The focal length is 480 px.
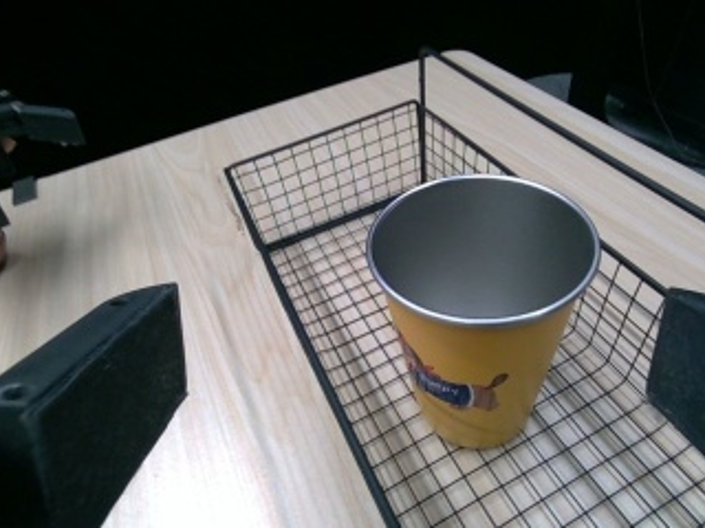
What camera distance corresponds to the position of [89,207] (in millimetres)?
446

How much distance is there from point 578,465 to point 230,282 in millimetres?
246

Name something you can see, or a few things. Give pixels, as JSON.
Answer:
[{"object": "black wire basket", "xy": [320, 174]}, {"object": "yellow metal cup", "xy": [479, 320]}]

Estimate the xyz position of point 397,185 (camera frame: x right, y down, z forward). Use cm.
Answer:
(3.8, -6.6, 40.4)

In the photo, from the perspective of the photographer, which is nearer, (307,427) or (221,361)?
(307,427)

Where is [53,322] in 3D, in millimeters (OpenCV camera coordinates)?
(-212, 41, 345)

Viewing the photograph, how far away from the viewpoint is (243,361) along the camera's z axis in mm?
297

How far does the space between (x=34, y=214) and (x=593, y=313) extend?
47.7cm

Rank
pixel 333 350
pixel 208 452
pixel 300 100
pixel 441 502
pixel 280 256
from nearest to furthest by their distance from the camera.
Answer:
pixel 441 502 → pixel 208 452 → pixel 333 350 → pixel 280 256 → pixel 300 100

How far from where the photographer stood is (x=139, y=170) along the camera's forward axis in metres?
0.481

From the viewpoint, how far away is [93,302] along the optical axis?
13.94 inches

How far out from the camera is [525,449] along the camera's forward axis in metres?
0.232

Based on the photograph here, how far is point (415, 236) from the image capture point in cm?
20.6

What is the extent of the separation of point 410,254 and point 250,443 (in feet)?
0.461

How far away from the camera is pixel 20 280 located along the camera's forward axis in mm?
384

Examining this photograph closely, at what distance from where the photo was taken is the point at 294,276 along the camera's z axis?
1.127 feet

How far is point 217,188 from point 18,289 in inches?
6.85

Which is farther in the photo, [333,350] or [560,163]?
[560,163]
